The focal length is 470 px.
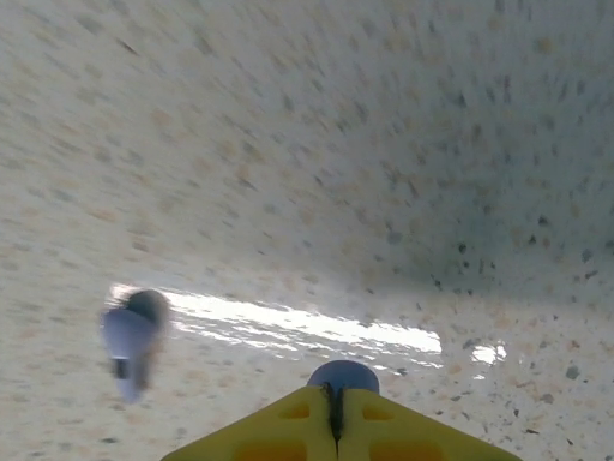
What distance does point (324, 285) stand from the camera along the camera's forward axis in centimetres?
13.2

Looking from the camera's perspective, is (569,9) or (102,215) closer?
(569,9)

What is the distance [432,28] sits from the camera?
11.1 centimetres

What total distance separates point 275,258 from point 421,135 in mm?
52

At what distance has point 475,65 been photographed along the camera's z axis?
11.1 cm

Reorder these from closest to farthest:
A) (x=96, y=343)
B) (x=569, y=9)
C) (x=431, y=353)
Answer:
(x=569, y=9)
(x=431, y=353)
(x=96, y=343)

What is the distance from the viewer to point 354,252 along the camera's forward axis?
128mm

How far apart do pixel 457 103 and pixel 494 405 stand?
0.085m

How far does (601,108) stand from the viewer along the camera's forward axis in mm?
108

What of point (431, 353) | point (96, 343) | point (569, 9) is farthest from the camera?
point (96, 343)

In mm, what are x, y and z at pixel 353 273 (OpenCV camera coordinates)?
(13, 12, 130)

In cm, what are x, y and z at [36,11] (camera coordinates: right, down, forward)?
(-7.2, -5.8, 12.9)

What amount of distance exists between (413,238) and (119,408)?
0.112 m

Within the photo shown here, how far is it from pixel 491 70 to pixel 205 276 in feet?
0.309

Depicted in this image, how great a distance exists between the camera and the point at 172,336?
5.74 inches

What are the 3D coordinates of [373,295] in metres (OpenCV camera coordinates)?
(0.019, 0.018, 0.130)

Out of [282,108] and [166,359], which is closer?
[282,108]

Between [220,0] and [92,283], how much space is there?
9.0cm

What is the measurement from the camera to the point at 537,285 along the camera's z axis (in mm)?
120

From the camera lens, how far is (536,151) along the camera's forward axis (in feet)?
0.370

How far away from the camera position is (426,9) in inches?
4.34

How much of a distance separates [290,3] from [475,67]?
0.048 meters

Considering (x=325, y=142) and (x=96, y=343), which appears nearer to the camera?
(x=325, y=142)
